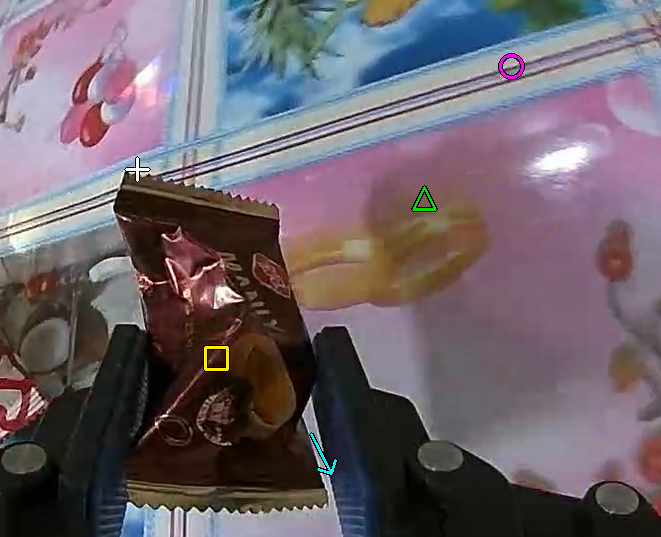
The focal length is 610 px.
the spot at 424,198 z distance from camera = 15.2 cm
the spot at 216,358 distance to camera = 11.1 cm
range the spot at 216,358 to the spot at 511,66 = 11.0 cm
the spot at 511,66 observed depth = 15.5 cm
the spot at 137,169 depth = 19.6 cm
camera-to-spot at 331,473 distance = 10.1 cm
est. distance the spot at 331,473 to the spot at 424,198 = 7.7 cm
